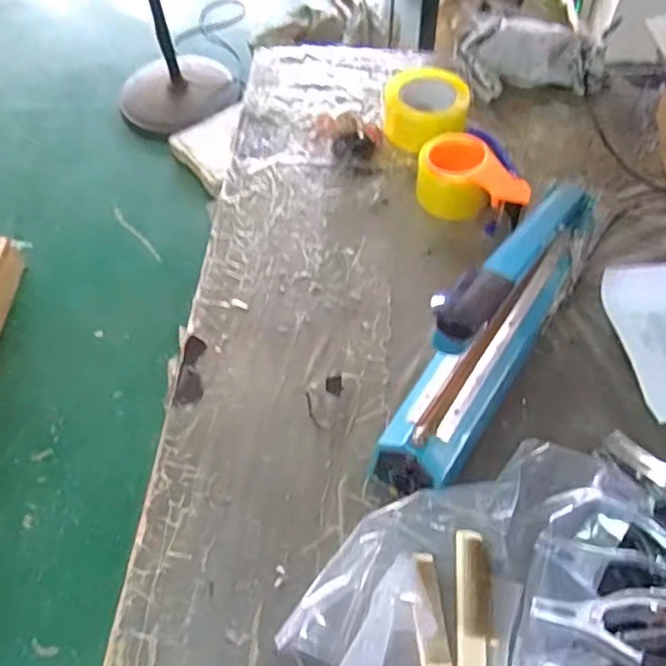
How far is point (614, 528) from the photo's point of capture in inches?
20.54

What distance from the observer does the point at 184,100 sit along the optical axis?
2122 millimetres

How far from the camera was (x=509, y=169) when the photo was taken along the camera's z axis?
2.511ft

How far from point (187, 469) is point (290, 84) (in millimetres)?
655

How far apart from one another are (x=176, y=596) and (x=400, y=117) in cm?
67.6

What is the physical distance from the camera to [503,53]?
92.8cm

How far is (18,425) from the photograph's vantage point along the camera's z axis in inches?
58.35

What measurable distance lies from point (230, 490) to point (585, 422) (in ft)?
1.242

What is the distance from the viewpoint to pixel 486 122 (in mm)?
922

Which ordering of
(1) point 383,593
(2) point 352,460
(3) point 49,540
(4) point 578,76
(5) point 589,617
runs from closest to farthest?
(5) point 589,617 < (1) point 383,593 < (2) point 352,460 < (4) point 578,76 < (3) point 49,540

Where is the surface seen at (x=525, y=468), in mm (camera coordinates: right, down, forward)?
(185, 130, 584)

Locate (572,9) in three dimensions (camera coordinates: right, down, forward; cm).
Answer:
(66.9, -90.1, 172.9)

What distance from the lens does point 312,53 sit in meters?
1.035

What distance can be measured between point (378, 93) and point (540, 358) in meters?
0.525

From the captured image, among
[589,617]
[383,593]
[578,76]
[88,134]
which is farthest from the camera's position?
[88,134]

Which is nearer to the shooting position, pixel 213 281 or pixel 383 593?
pixel 383 593

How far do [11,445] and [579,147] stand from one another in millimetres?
1352

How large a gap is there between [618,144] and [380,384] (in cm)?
52.4

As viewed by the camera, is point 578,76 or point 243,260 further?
point 578,76

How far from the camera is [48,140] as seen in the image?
2.197 meters

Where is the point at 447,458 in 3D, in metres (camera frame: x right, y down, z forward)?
(0.104, 0.114, 0.556)

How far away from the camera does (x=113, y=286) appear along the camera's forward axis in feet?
5.443

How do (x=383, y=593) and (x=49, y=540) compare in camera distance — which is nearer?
(x=383, y=593)
